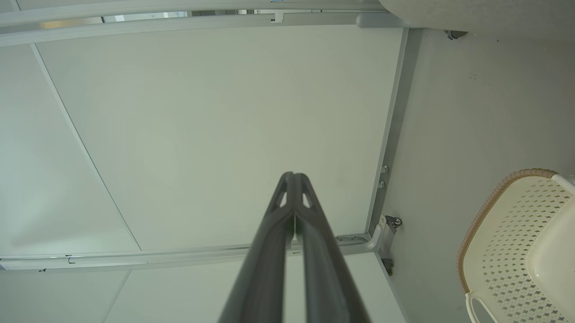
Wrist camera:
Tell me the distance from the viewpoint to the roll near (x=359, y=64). I can't find the roll in this picture.
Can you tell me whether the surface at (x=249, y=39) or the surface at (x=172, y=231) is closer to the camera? The surface at (x=249, y=39)
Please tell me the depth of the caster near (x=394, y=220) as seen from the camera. 92.3 cm
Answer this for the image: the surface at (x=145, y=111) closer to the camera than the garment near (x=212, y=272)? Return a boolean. This photo doesn't show any garment.
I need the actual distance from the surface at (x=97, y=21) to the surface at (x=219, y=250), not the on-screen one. 99.7 cm
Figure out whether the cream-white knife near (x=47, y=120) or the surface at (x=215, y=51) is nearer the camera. I can't tell, because I don't see any cream-white knife.
